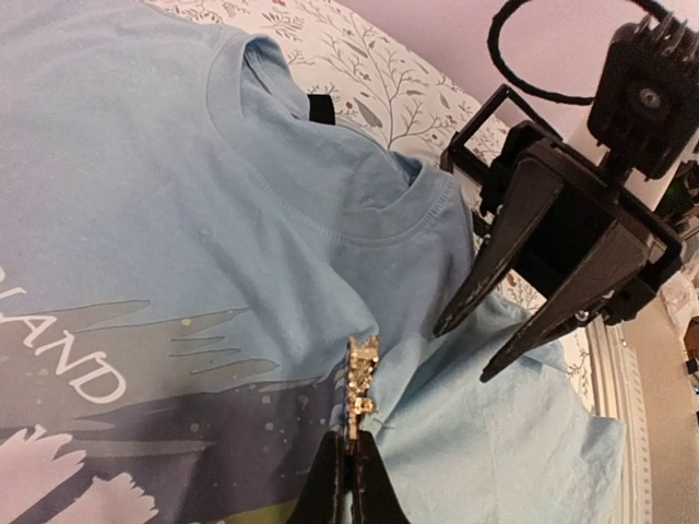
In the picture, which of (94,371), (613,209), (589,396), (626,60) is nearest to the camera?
(626,60)

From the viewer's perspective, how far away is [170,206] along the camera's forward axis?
5.60 inches

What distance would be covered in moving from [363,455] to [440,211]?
0.431ft

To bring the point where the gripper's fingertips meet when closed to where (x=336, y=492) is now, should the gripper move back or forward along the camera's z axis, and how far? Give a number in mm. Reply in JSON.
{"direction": "back", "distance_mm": 28}

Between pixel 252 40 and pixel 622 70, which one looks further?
pixel 252 40

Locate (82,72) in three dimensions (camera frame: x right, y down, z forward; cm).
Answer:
(-13.9, -9.8, 14.6)

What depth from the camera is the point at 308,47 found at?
0.276 m

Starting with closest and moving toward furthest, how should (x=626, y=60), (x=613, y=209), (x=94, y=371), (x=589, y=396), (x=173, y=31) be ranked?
1. (x=626, y=60)
2. (x=94, y=371)
3. (x=613, y=209)
4. (x=173, y=31)
5. (x=589, y=396)

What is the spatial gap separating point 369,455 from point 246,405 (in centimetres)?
5.9

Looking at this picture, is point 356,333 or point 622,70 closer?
point 622,70

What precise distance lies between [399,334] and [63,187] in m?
0.151

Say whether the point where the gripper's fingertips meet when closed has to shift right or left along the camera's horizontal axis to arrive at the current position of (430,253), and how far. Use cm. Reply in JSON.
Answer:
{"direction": "right", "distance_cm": 3.9}

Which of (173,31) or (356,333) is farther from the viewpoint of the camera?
(173,31)

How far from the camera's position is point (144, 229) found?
0.132 metres

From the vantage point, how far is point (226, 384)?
0.121 meters

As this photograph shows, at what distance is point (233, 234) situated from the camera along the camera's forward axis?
152mm

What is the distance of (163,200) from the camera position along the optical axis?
142 mm

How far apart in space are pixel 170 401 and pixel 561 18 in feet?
1.797

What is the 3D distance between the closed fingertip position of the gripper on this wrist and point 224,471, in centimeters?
4.6

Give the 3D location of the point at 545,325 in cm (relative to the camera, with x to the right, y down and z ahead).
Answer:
(7.0, 2.4, 11.7)

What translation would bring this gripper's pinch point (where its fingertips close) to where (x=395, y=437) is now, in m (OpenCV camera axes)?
(0.020, 0.021, 0.045)

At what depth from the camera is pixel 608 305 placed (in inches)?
6.01

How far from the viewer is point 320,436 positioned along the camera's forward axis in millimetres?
123

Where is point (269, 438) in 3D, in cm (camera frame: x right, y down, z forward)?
(-2.7, 6.4, 11.8)

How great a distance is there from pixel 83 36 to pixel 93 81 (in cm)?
4.7

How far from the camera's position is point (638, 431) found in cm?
26.4

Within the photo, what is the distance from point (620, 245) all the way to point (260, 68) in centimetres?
22.0
